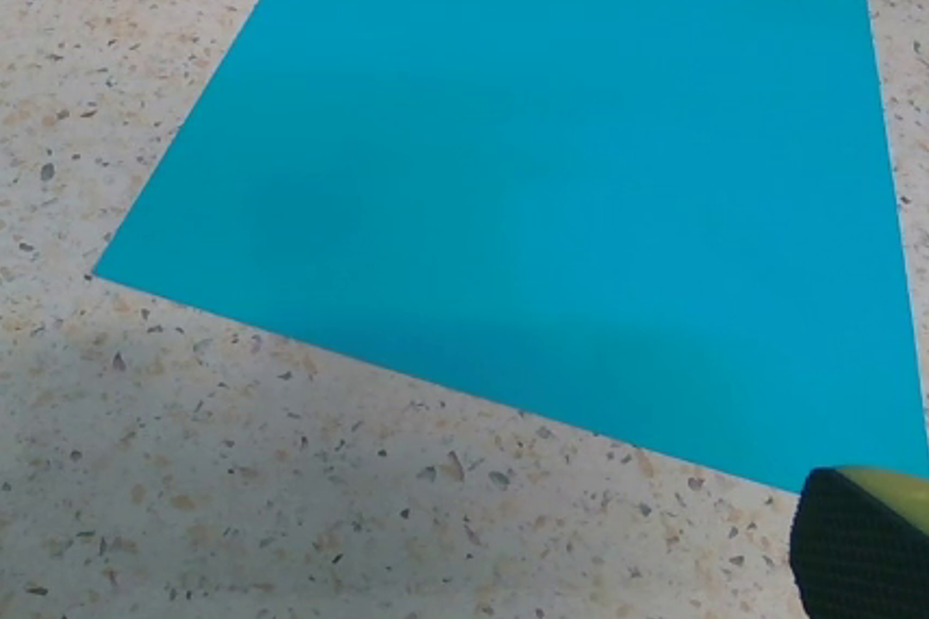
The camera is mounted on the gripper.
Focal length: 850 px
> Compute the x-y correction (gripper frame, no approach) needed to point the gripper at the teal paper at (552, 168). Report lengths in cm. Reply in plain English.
You'd move 4.3 centimetres right and 2.4 centimetres down.
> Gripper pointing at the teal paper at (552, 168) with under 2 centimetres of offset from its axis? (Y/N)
N.
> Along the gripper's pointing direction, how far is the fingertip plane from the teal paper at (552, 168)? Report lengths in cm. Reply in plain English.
Approx. 13.8 centimetres.
